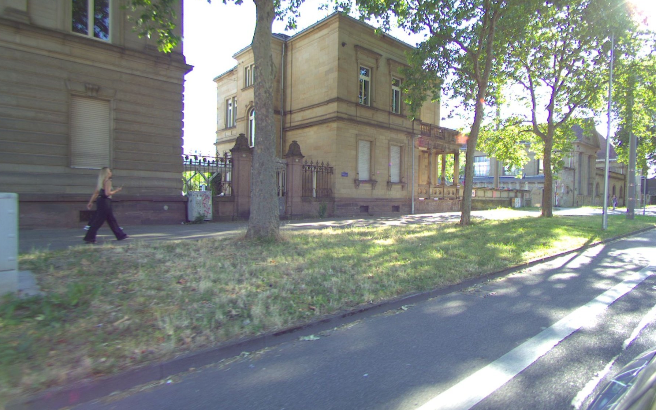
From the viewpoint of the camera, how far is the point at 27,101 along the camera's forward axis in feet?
33.0

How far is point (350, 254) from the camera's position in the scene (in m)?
7.73

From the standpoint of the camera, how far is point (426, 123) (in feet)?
75.3

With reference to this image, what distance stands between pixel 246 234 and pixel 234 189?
628cm

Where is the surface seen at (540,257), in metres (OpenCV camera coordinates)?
(5.22, 1.24, 8.89)

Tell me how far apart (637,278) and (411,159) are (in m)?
15.1

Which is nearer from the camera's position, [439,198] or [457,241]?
[457,241]

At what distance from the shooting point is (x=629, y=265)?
8.42m

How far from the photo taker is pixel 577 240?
11.5 meters

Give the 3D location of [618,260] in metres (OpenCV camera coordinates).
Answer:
(7.28, 1.32, 9.08)

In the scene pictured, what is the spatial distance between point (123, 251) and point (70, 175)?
5294 millimetres

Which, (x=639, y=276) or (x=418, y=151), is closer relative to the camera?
(x=639, y=276)

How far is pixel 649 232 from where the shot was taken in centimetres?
1610

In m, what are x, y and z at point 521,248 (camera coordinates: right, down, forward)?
(5.22, 1.11, 9.77)

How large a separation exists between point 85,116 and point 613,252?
1602 centimetres

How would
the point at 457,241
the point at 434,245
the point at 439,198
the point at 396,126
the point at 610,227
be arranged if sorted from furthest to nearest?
the point at 439,198
the point at 396,126
the point at 610,227
the point at 457,241
the point at 434,245

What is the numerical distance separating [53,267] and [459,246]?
8.49m

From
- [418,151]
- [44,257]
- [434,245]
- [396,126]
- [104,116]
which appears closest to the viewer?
[44,257]

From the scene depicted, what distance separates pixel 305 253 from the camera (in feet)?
24.4

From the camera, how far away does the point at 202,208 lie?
1296cm

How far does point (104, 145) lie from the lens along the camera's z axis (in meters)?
11.6

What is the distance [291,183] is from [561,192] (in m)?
37.7

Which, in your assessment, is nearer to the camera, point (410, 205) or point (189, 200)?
point (189, 200)
